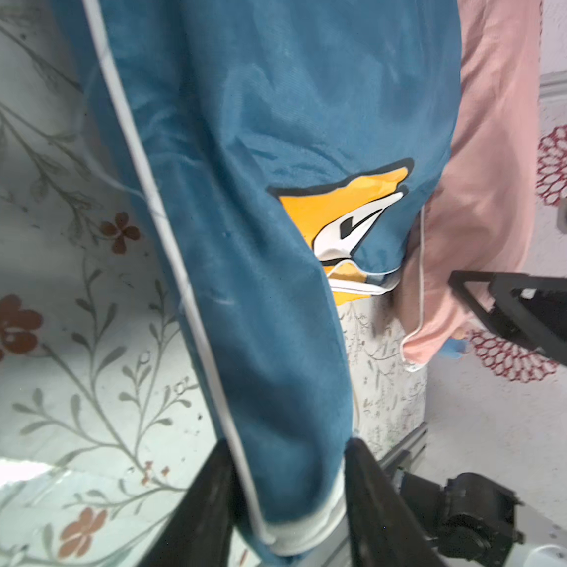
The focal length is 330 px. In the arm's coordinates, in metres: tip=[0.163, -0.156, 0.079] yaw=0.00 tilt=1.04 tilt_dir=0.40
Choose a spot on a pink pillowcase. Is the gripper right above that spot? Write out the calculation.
Pink pillowcase: at (478, 210)
Where the gripper would land: (307, 454)
Error right in the image ≈ 0.340 m
Error up in the image ≈ 0.073 m
Image right, in the arm's axes = (cos(yaw), sin(yaw)) = (cos(0.00), sin(0.00)) = (1.000, 0.000)
Image up, in the arm's axes = (-sin(yaw), cos(yaw)) = (0.000, 1.000)
Move = error right * image right + error up * image up = 0.340 * (1.000, 0.000) + 0.073 * (0.000, 1.000) = (0.340, 0.073) m
Goal = tip + move = (0.163, -0.156) + (0.340, 0.073) = (0.503, -0.083) m
Length of the move = sqrt(0.340^2 + 0.073^2) = 0.348 m
Lined up (within 0.02 m)? 0.348 >= 0.02, so no
